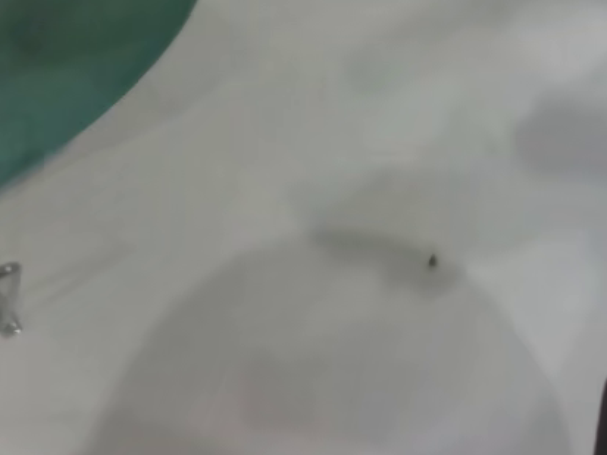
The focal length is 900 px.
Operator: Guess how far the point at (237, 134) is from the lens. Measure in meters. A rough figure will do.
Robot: 0.35 metres
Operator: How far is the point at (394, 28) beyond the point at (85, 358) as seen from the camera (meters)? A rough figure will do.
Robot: 0.10 metres
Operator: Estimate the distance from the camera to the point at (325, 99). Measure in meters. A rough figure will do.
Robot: 0.37 metres
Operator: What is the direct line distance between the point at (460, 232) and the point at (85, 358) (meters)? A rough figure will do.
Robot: 0.17 metres
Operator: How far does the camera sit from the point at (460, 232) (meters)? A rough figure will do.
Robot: 0.38 metres
